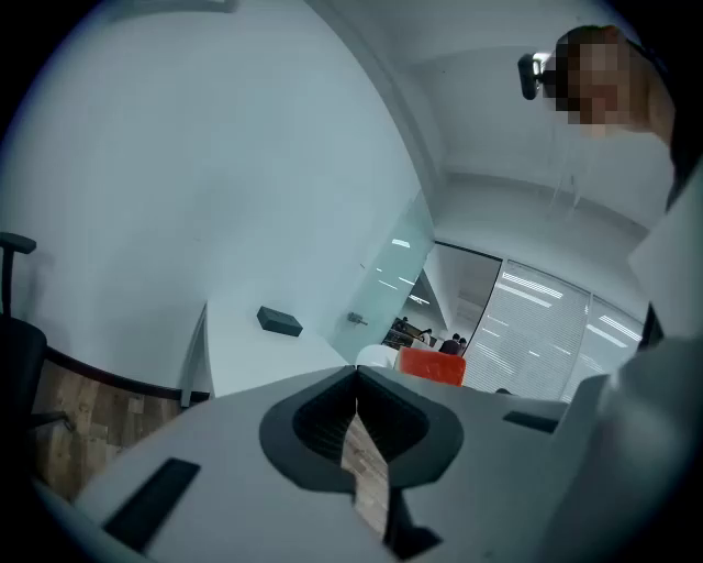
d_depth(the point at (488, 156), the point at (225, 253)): 83 centimetres.
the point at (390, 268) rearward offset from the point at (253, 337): 96 centimetres.
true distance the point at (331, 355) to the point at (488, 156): 294 centimetres.
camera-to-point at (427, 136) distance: 149 centimetres.
